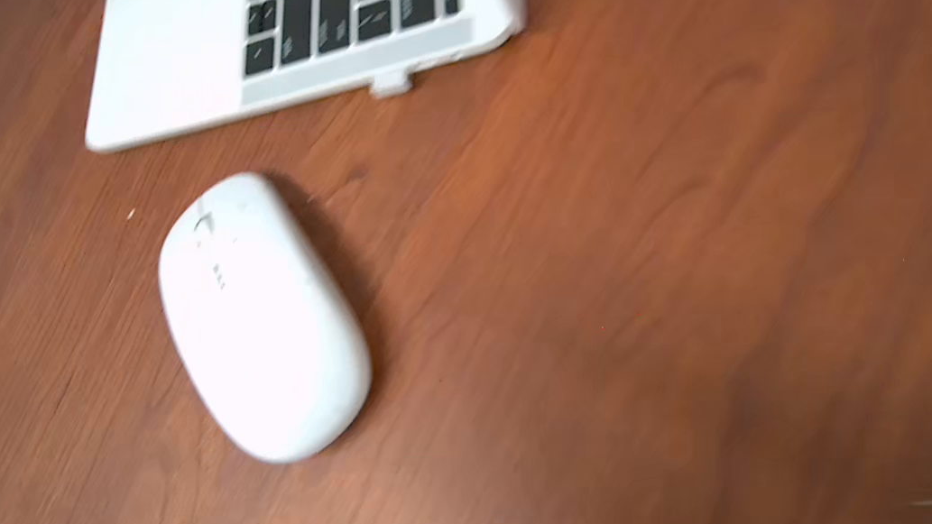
How big is the white mouse @ (262, 322) along its longest side? Give it in m. It comes to about 0.101m.
What's the minimum gripper opening that fits around the white mouse @ (262, 322)? Give it in m. Something like 0.063m.
Compute the depth of the white mouse @ (262, 322) in camera coordinates. Give it in m. Looks like 0.212m.
